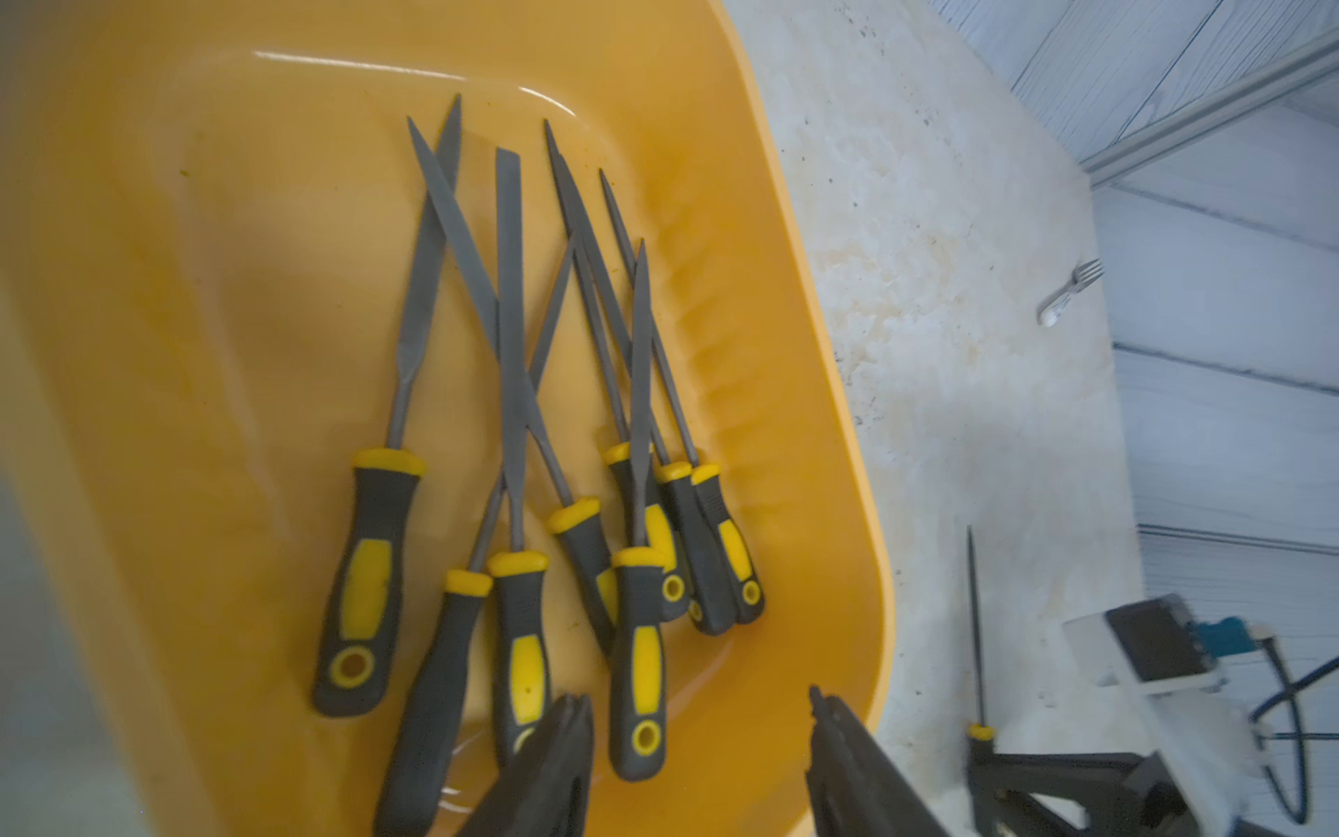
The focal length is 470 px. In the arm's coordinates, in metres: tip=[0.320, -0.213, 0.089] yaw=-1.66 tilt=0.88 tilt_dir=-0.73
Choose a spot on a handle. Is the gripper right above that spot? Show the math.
Handle: pixel (360, 626)
Going straight down, the gripper lands at: (552, 638)
Offset right in the picture ≈ -0.054 m
Offset up in the picture ≈ 0.011 m
Picture right, in the arm's axes = (cos(yaw), sin(yaw)) = (cos(-1.66), sin(-1.66)) = (-0.089, -0.996)
Picture up, in the arm's axes = (-sin(yaw), cos(yaw)) = (0.996, -0.089)
Move = offset right × picture right + offset up × picture up = -0.054 × (-0.089, -0.996) + 0.011 × (0.996, -0.089) = (0.016, 0.053) m
New position = tip + move = (0.320, -0.213) + (0.016, 0.053) = (0.336, -0.160) m
Distance to move = √(0.016² + 0.053²) = 0.055 m
Lined up (within 0.02 m)? 0.055 ≥ 0.02, so no
